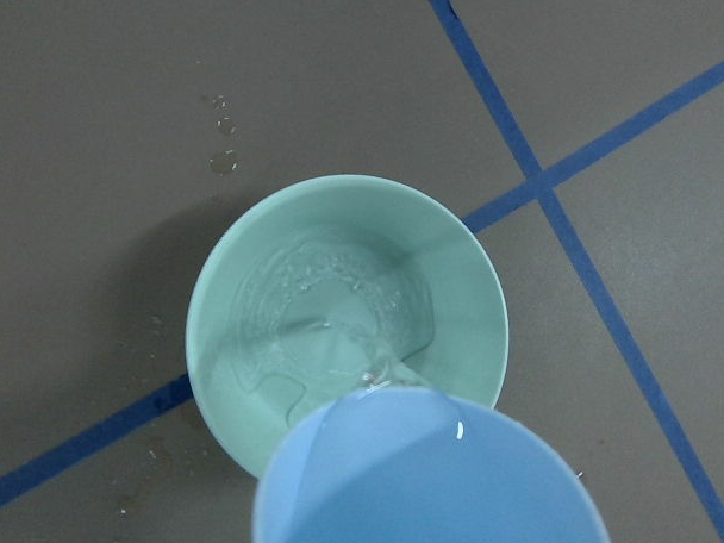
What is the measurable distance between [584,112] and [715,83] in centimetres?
8.4

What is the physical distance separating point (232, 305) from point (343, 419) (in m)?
0.077

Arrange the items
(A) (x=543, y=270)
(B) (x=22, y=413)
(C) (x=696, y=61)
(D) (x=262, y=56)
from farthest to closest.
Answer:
(C) (x=696, y=61)
(A) (x=543, y=270)
(D) (x=262, y=56)
(B) (x=22, y=413)

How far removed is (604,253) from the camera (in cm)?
27.6

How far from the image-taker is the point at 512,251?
0.869 feet

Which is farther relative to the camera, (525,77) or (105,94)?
(525,77)

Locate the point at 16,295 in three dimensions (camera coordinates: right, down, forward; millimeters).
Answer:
(-137, 10, 216)

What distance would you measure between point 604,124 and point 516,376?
0.136 m

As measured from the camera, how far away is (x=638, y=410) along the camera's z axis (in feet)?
0.899

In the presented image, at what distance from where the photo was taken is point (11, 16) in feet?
0.730

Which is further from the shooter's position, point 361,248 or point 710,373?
point 710,373

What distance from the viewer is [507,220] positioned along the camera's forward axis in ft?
0.872

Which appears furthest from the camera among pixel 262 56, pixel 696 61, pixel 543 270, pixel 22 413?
pixel 696 61

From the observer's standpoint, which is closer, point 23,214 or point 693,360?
point 23,214

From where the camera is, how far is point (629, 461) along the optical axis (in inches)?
10.67

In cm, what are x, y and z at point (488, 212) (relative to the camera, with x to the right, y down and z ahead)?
(6.1, -2.8, 26.4)

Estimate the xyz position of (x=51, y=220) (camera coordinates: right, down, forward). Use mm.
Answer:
(-126, -21, 221)

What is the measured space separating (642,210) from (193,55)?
230 millimetres

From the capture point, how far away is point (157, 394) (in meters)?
0.225

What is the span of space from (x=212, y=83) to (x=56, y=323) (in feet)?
0.391

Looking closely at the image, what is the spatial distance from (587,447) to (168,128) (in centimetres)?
24.3

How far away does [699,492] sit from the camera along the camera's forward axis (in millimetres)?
278

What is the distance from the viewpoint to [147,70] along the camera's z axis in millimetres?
233
